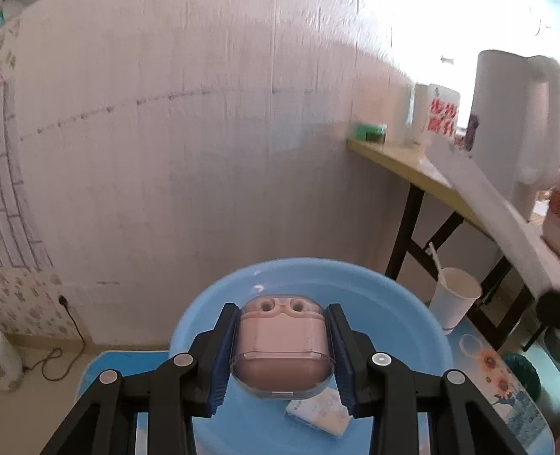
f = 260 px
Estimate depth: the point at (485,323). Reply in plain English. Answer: It's 14.3 inches away.
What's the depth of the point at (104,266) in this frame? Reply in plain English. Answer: It's about 23.9 inches away.
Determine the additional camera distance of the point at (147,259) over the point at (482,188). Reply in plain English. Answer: 20.2 inches, approximately.
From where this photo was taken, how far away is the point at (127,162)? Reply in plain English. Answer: Close to 20.0 inches.
